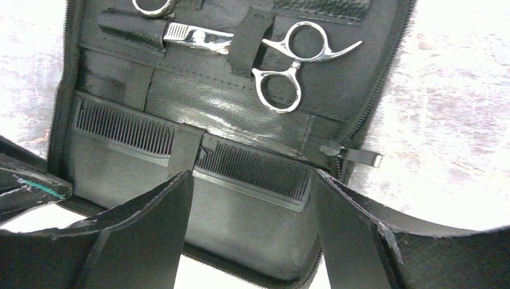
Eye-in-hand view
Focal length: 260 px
| side shift to align with the scissors near [197, 37] | left: 3.5 centimeters |
| the scissors near [197, 37] depth from viewpoint | 16.6 centimeters |
